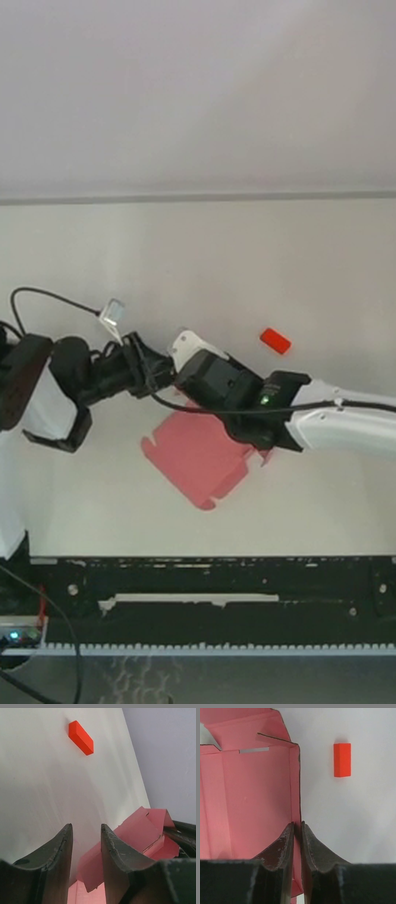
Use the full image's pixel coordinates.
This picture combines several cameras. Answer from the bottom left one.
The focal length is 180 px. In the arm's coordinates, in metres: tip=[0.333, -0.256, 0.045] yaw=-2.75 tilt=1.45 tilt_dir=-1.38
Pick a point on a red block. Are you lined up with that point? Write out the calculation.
Red block: at (80, 737)
Going straight down, the gripper lands at: (49, 834)
Gap right in the image ~ 0.025 m
Gap up in the image ~ 0.145 m
Image right, in the arm's axes = (cos(yaw), sin(yaw)) = (cos(-2.75), sin(-2.75)) = (-0.924, -0.382)
Image up, in the arm's axes = (-sin(yaw), cos(yaw)) = (0.382, -0.924)
Move = gap right * image right + gap up * image up = 0.025 * (-0.924, -0.382) + 0.145 * (0.382, -0.924) = (0.032, -0.144) m
Goal = tip + move = (0.333, -0.256) + (0.032, -0.144) = (0.365, -0.400) m
Length of the move = sqrt(0.032**2 + (-0.144)**2) = 0.148 m
Lined up (within 0.02 m)? 0.148 >= 0.02, so no
